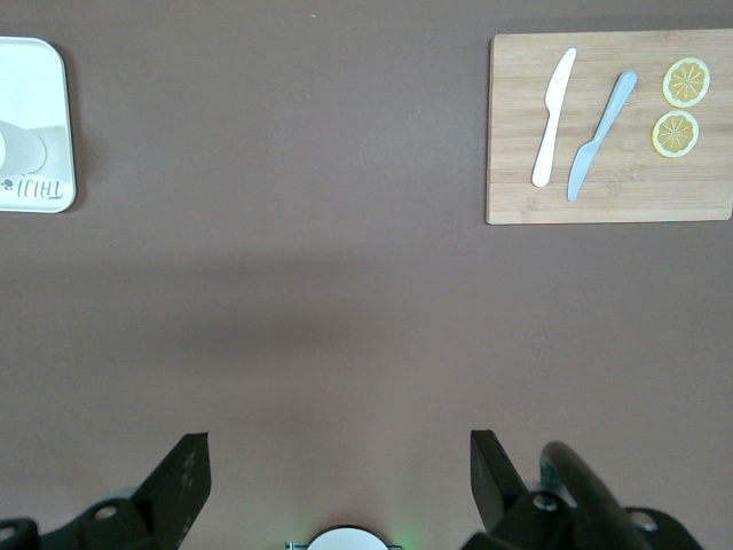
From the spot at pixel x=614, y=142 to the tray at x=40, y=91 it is 76 centimetres.
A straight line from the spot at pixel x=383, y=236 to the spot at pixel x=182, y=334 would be 32 centimetres long.
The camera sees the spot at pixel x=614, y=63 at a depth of 56 centimetres.
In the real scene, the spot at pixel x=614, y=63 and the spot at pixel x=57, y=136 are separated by 74 centimetres, point to point.
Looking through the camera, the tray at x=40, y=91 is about 57 centimetres away.
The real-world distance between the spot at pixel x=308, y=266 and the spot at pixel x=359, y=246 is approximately 8 centimetres.
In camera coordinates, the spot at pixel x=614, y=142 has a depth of 58 centimetres.
